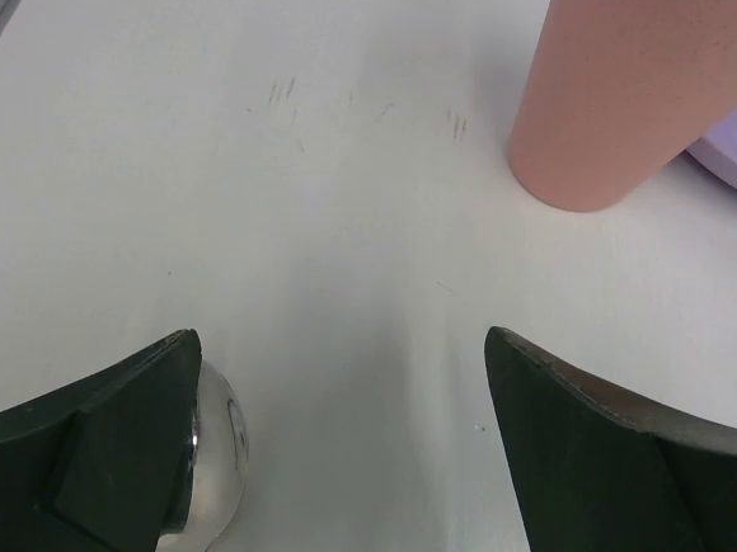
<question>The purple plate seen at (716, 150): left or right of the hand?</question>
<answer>Right.</answer>
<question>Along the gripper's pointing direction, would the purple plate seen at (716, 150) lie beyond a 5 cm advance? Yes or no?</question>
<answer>Yes.</answer>
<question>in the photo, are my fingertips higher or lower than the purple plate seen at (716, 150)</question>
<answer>Lower.</answer>
